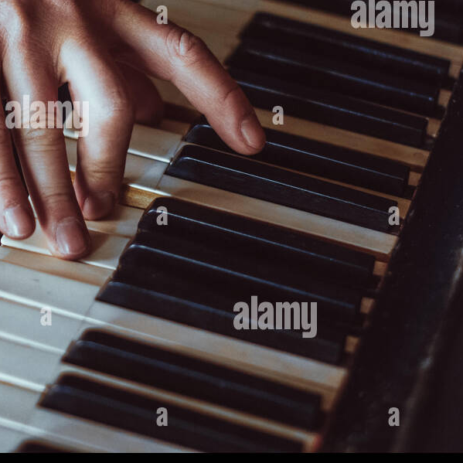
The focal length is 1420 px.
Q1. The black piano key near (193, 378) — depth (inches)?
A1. 19.3 inches.

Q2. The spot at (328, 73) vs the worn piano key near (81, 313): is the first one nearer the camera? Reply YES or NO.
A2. NO.

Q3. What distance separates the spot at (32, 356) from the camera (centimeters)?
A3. 49.8 centimeters.

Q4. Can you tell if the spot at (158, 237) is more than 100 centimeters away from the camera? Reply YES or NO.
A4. NO.

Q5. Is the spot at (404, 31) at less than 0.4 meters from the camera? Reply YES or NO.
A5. NO.

